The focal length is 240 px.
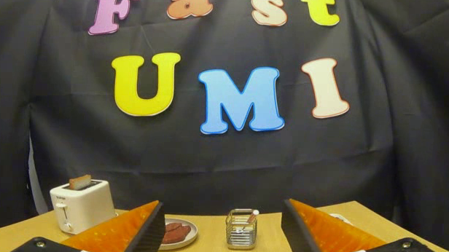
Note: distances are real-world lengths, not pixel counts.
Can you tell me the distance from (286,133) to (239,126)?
0.582 feet

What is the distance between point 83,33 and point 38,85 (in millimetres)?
444

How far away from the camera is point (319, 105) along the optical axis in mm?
856

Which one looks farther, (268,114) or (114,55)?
(114,55)

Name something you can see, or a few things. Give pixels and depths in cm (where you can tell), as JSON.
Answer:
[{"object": "white toaster", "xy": [82, 204], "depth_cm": 56.0}, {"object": "silvery wire holder", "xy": [242, 229]}]

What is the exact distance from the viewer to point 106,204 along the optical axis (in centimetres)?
69.0

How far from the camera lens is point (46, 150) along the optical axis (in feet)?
3.288

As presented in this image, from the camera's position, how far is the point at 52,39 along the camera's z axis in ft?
3.615

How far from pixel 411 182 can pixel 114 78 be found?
1298mm

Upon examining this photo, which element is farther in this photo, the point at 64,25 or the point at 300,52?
the point at 64,25

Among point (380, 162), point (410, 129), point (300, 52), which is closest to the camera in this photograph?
point (410, 129)

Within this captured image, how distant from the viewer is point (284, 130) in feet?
2.845

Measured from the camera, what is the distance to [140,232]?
0.103 m

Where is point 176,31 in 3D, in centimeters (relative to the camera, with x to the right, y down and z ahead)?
(-22.6, -49.5, 100.4)

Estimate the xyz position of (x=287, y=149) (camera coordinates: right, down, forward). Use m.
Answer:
(0.231, 0.102, 0.854)

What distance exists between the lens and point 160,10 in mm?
1027

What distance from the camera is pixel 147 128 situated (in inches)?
37.48

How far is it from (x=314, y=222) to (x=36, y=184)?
148.6 cm
